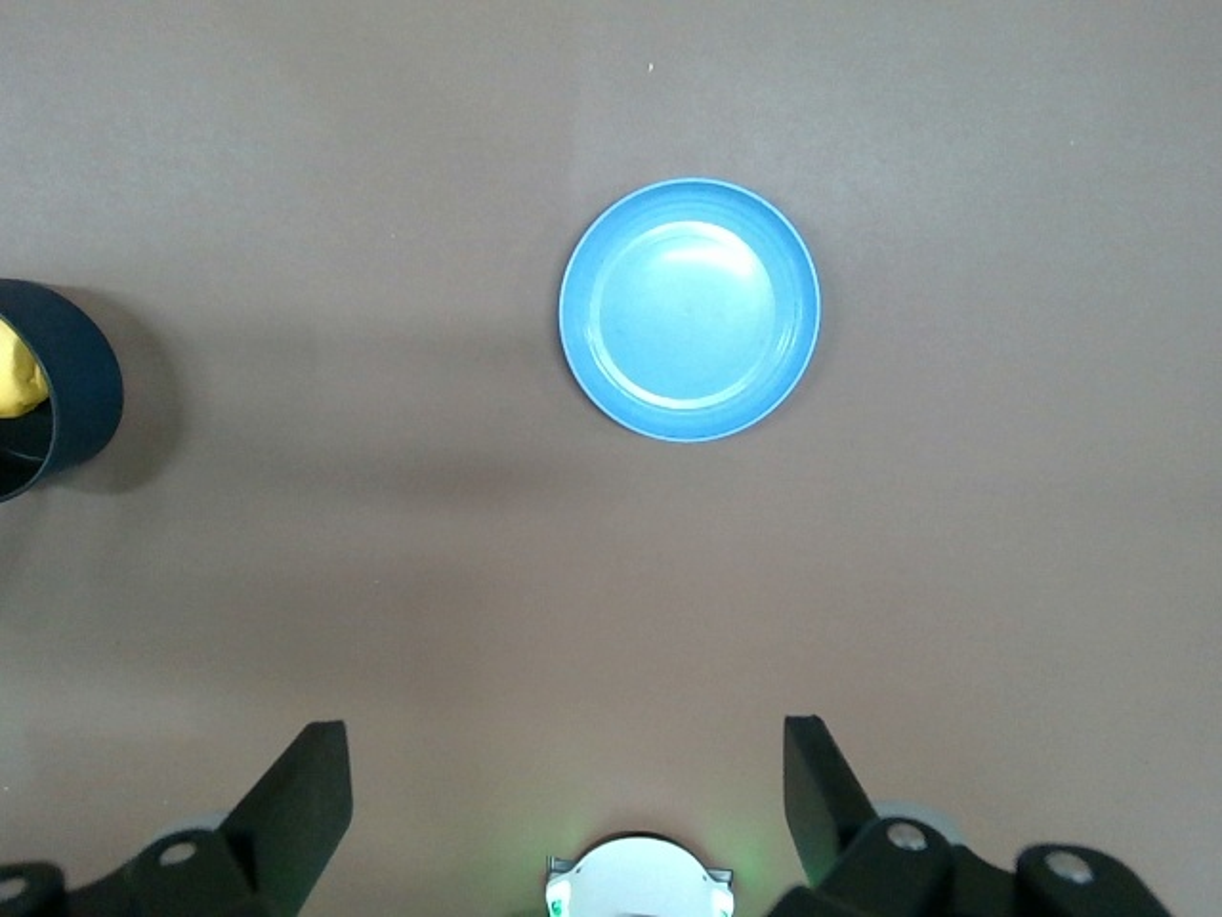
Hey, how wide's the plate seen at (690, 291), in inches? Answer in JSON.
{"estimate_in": 7.8}

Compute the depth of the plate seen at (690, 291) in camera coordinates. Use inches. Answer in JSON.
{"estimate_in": 22.5}

